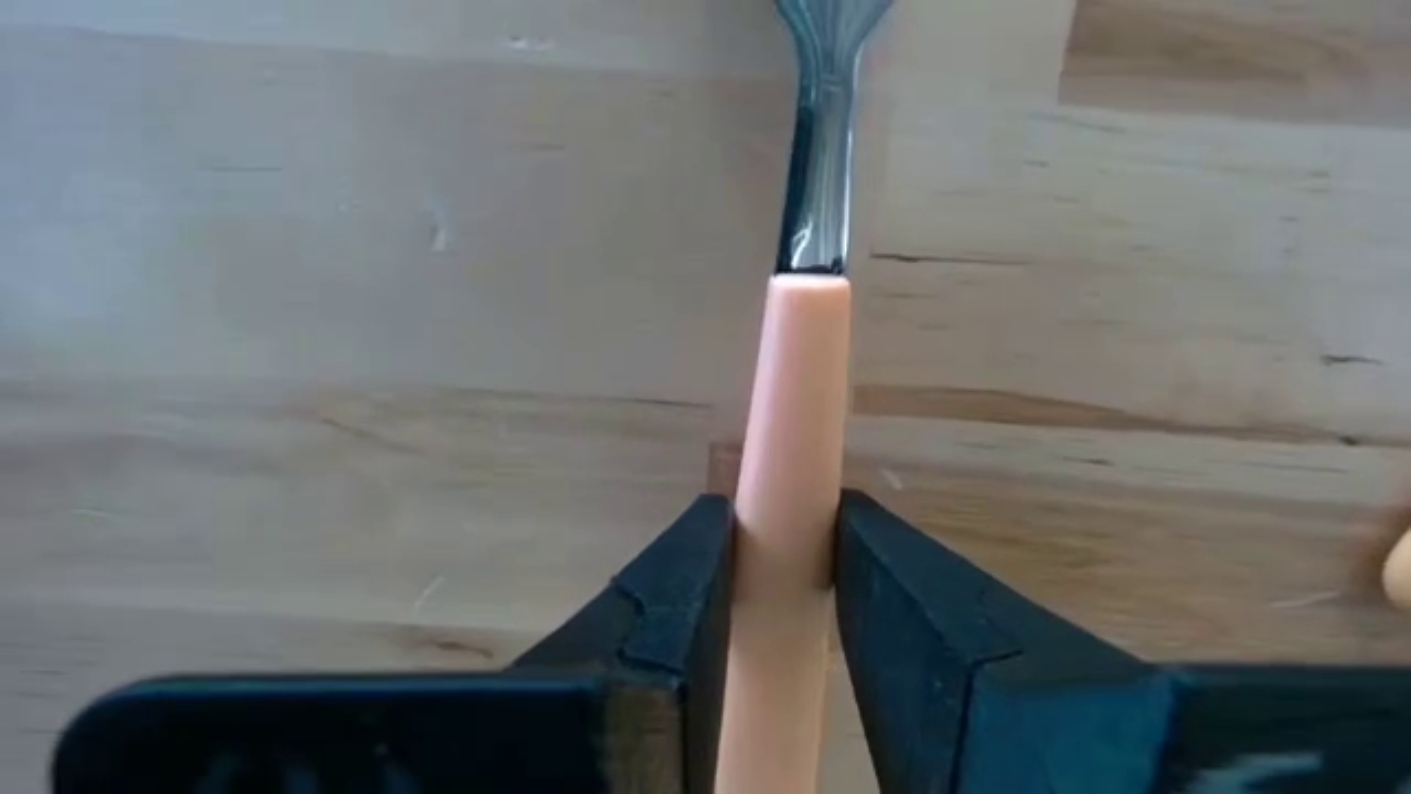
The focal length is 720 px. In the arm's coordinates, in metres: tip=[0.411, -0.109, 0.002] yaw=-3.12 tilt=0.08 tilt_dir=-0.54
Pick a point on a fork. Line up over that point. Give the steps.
Fork: pixel (788, 431)
Where the gripper would land: (787, 521)
Error right in the picture ~ -0.001 m
Error up in the picture ~ 0.018 m
Picture right, in the arm's axes = (cos(yaw), sin(yaw)) = (cos(-3.12), sin(-3.12)) = (-1.000, -0.022)
Picture up, in the arm's axes = (-sin(yaw), cos(yaw)) = (0.022, -1.000)
Move = error right * picture right + error up * picture up = -0.001 * (-1.000, -0.022) + 0.018 * (0.022, -1.000) = (0.001, -0.018) m
New position = tip + move = (0.411, -0.109) + (0.001, -0.018) = (0.412, -0.127) m
Distance to move = sqrt(0.001**2 + (-0.018)**2) = 0.018 m
Already lined up (within 0.02 m)? 0.018 < 0.02, so yes
